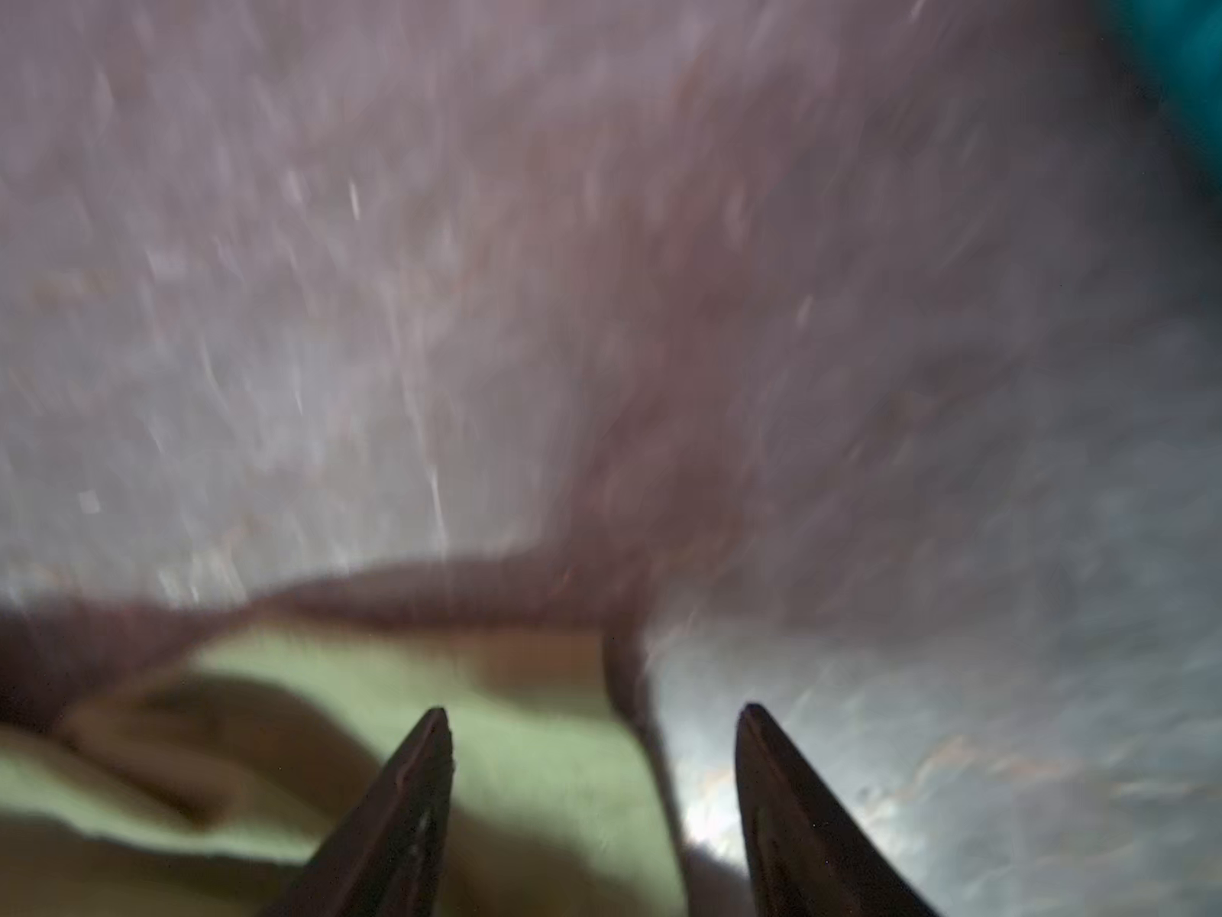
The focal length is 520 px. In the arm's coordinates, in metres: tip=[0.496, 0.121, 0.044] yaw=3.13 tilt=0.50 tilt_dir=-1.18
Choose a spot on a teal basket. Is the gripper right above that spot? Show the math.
Teal basket: pixel (1188, 36)
Spot straight below the gripper: (605, 678)
Offset right in the picture ≈ 0.100 m
Offset up in the picture ≈ 0.113 m
Picture right, in the arm's axes = (cos(yaw), sin(yaw)) = (cos(3.13), sin(3.13)) = (-1.000, 0.012)
Picture up, in the arm's axes = (-sin(yaw), cos(yaw)) = (-0.012, -1.000)
Move = offset right * picture right + offset up * picture up = 0.100 * (-1.000, 0.012) + 0.113 * (-0.012, -1.000) = (-0.101, -0.112) m
Target = tip + move = (0.496, 0.121) + (-0.101, -0.112) = (0.395, 0.009) m
Distance to move = sqrt((-0.101)^2 + (-0.112)^2) = 0.151 m
Lined up (within 0.02 m)? 0.151 >= 0.02, so no
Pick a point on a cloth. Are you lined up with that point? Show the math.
Cloth: pixel (191, 781)
Spot straight below the gripper: (605, 678)
Offset right in the picture ≈ -0.099 m
Offset up in the picture ≈ -0.025 m
Picture right, in the arm's axes = (cos(yaw), sin(yaw)) = (cos(3.13), sin(3.13)) = (-1.000, 0.012)
Picture up, in the arm's axes = (-sin(yaw), cos(yaw)) = (-0.012, -1.000)
Move = offset right * picture right + offset up * picture up = -0.099 * (-1.000, 0.012) + (-0.025) * (-0.012, -1.000) = (0.099, 0.024) m
Target = tip + move = (0.496, 0.121) + (0.099, 0.024) = (0.595, 0.145) m
Distance to move = sqrt(0.099^2 + 0.024^2) = 0.102 m
Lined up (within 0.02 m)? 0.102 >= 0.02, so no
